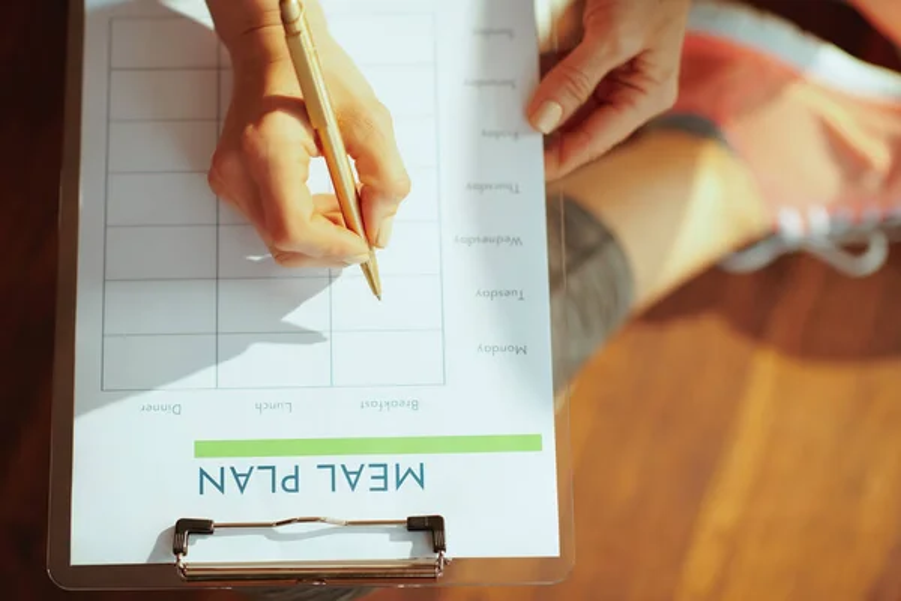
### Which lies at a shorter distance from the camera: pixel (634, 319) or the metal clip of clipboard?
The metal clip of clipboard is the nearer one.

### how far away is pixel (422, 80) from the camera in this shot
I need it in millimetres.
Estimated at 587 mm.

### What's the camera depth reading for pixel (762, 364), in millimetres?
661 mm or so.

### What is the depth value of pixel (352, 454), in millimetres?
About 559 mm.

### Between the metal clip of clipboard near (311, 567) and pixel (352, 454), what's the distance, in millimetres?
~52 mm

